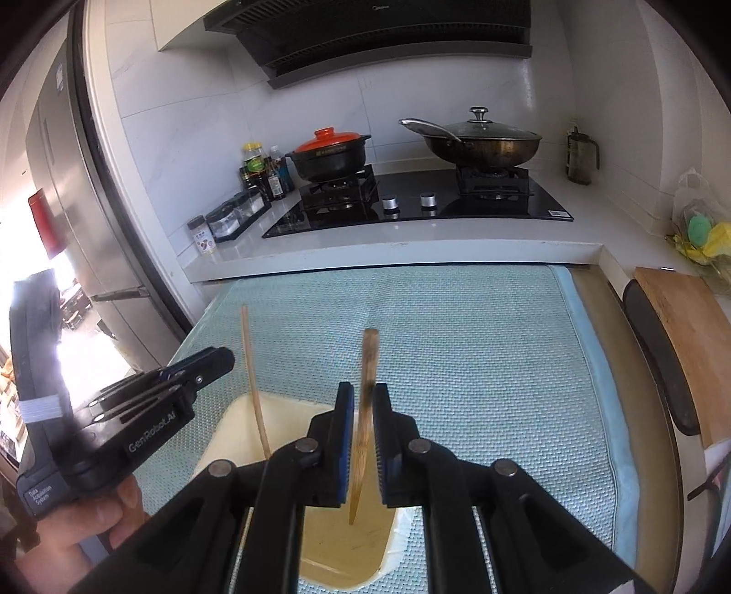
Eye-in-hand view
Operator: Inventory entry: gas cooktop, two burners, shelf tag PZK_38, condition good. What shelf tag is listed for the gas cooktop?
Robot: PZK_38
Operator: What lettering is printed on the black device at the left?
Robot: GenRobot.AI
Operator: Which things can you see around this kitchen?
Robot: There is a stove with a pot and a lidded pan, a range hood, seasoning jars and bottles, a fridge, a wooden board, a cream container, wooden sticks and a black gripper.
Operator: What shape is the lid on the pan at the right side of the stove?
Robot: Round and slightly domed
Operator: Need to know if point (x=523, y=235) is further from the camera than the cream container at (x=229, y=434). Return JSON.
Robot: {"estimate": true}
